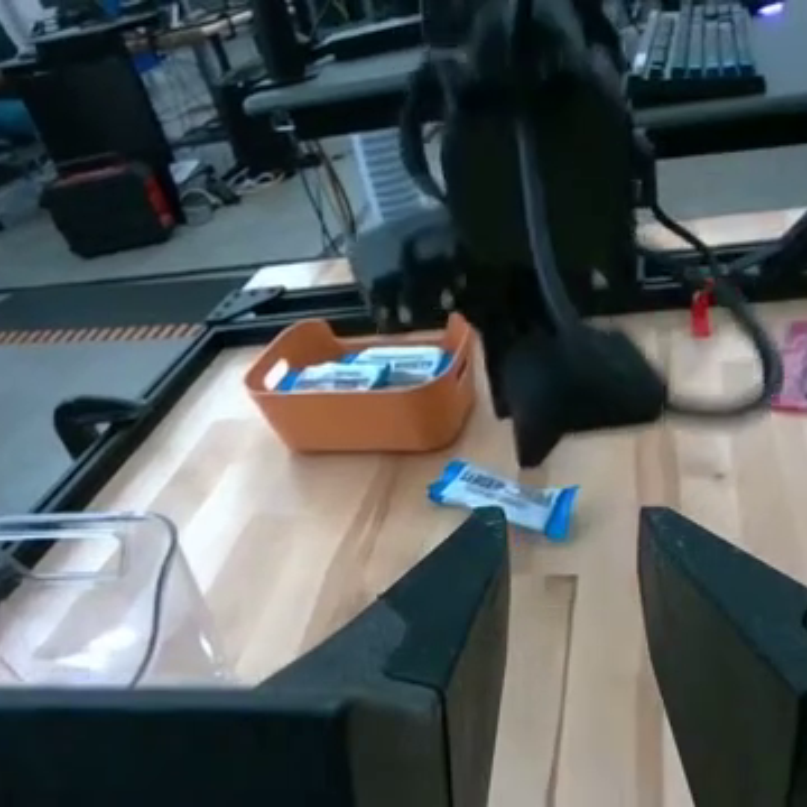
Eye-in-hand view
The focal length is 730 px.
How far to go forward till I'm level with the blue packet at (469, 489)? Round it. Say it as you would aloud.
Thirty-one centimetres

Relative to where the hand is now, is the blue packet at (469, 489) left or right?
Left

